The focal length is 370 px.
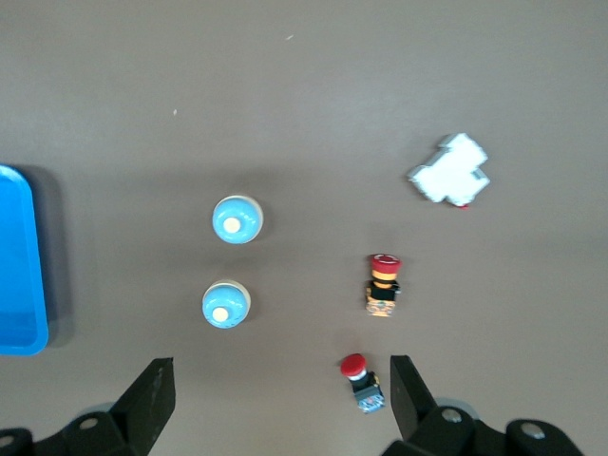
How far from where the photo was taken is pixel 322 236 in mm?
487

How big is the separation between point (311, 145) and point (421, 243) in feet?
0.631

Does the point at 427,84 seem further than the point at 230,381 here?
No

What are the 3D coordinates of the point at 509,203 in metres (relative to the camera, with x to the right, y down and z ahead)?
(0.260, -0.033, 0.468)

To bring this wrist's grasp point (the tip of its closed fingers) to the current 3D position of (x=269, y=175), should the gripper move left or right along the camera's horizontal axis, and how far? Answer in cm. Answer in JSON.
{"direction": "left", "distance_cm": 3.7}

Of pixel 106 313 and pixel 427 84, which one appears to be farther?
pixel 106 313

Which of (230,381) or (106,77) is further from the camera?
(230,381)

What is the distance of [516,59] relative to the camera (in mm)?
430

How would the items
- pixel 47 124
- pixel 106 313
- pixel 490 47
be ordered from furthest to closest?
pixel 106 313 > pixel 47 124 > pixel 490 47

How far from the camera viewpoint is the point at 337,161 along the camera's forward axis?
465mm

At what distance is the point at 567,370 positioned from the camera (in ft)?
1.695

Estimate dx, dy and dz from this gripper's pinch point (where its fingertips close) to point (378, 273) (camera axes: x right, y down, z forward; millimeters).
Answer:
(103, -4, 307)

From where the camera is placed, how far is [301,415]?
550 millimetres

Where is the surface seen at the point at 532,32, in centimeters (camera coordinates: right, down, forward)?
(26.3, -22.9, 42.3)

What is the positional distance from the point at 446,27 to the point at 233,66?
25.6 cm

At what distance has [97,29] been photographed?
44.1 centimetres

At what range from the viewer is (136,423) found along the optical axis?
11.6cm

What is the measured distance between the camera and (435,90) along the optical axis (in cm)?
44.2

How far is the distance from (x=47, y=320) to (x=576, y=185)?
29.25 inches

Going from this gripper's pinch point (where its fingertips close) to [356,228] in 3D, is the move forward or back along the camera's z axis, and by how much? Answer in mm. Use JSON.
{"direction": "forward", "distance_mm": 319}

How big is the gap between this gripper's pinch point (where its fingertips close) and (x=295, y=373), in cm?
40.0

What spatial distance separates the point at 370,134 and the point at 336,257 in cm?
16.5

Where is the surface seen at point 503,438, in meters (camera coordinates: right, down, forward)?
(0.054, 0.058, 0.100)

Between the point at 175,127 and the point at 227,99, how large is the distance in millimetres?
76

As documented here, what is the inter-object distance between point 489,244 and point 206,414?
47.8cm

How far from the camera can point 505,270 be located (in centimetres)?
48.8

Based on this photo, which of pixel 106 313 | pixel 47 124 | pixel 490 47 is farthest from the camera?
pixel 106 313
